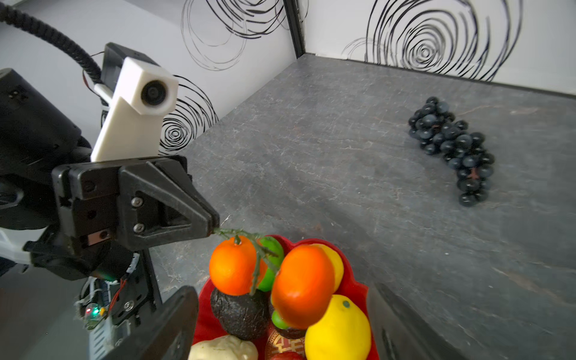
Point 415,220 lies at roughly 296 millimetres from the camera.
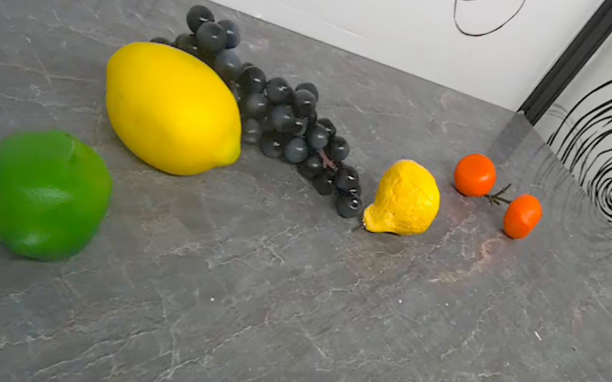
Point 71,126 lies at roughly 344 millimetres from the camera.
